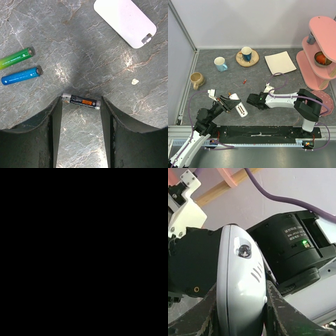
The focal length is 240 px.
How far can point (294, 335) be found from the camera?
0.224ft

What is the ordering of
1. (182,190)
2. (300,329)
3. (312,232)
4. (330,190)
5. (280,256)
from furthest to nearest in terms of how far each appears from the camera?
(330,190), (182,190), (312,232), (280,256), (300,329)

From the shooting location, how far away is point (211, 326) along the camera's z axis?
0.083 meters

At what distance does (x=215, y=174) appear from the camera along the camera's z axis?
0.826 metres

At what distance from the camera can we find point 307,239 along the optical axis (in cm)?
25.2

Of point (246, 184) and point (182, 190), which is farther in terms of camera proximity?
point (246, 184)

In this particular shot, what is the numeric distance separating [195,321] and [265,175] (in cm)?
79.0

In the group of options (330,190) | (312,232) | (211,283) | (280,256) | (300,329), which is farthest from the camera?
(330,190)

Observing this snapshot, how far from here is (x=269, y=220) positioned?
258 millimetres

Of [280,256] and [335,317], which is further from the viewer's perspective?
[335,317]

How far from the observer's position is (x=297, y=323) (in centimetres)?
8.2

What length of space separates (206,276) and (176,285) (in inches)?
1.16

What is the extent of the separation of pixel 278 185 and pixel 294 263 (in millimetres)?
629

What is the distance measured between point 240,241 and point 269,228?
0.153 m

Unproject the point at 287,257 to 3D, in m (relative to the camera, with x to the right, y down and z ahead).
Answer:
(0.036, 0.005, 0.243)

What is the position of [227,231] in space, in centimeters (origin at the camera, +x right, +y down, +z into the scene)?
(-1.1, -1.0, 11.0)

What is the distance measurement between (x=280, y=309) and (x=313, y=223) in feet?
0.635

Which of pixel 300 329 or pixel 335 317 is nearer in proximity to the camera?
pixel 300 329

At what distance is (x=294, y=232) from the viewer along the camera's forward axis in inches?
9.89

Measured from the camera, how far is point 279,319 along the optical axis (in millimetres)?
86

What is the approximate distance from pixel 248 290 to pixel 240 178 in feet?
2.066

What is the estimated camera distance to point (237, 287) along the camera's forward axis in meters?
0.094

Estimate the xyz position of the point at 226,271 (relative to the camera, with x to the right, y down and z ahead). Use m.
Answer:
(-0.011, 0.008, 0.098)
